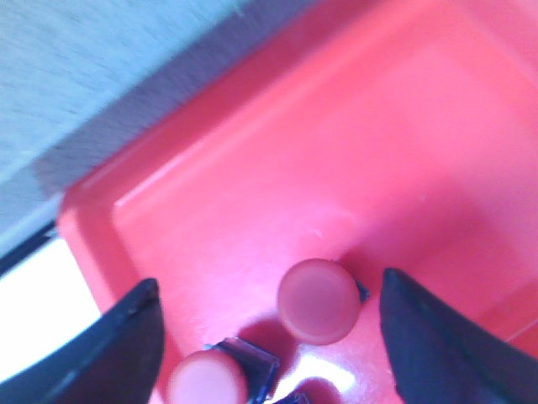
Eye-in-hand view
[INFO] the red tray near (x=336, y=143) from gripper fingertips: 177mm
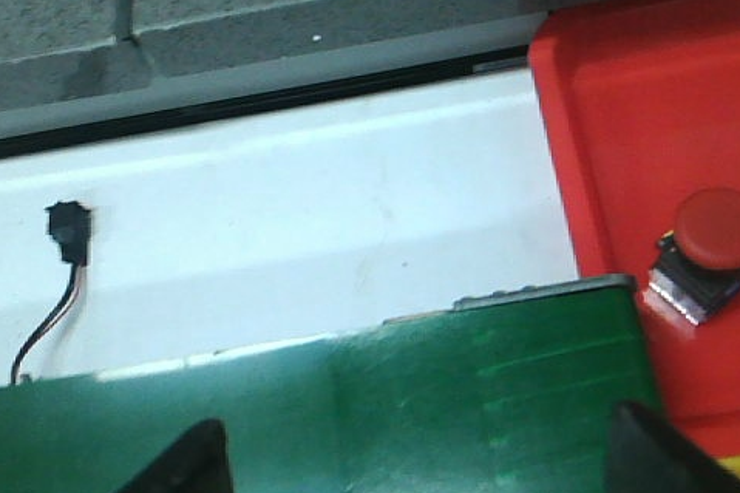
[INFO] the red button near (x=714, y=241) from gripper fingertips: 243mm
